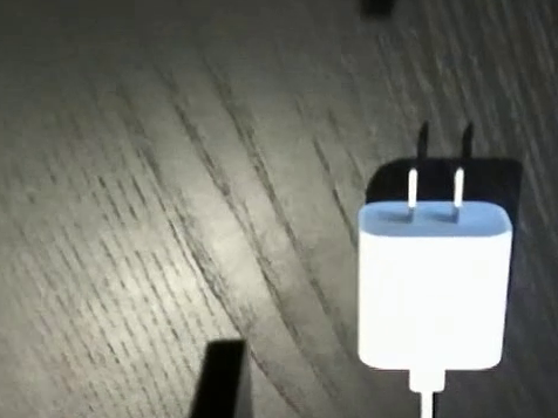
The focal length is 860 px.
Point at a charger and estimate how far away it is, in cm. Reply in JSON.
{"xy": [434, 242], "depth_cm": 24.5}
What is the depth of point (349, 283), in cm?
27.8
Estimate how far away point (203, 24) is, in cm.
24.3
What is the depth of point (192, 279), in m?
0.278
